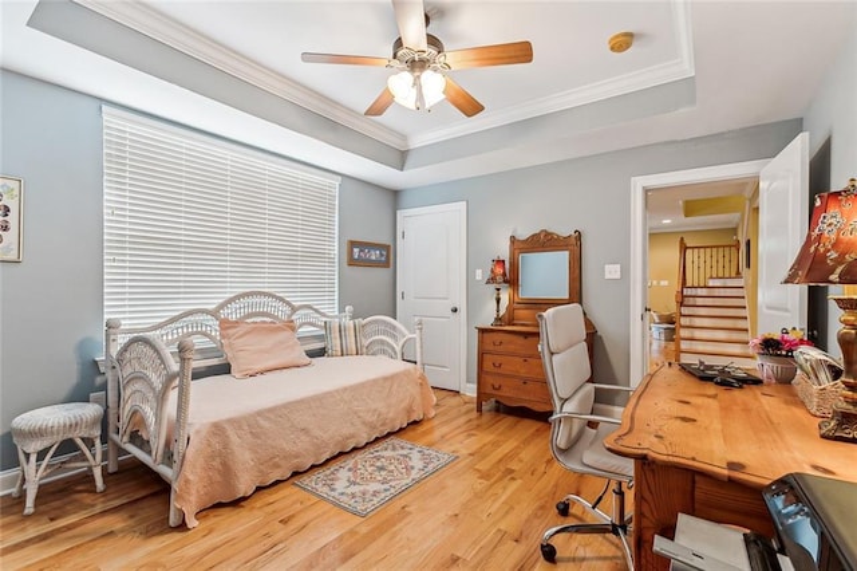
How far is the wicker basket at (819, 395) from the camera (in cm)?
123.6
